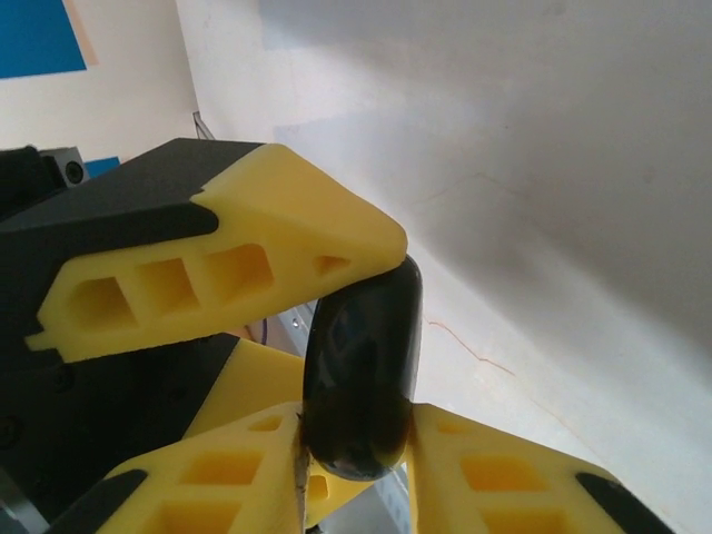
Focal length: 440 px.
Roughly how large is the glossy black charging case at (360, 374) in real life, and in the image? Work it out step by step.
Physical size ~ 4.0 cm
Edges: (351, 480), (369, 278)
Size in pixels = sqrt((369 - 351)**2 + (480 - 278)**2) = 203 px
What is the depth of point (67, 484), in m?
0.100
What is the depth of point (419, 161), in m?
0.156
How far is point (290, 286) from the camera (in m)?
0.077
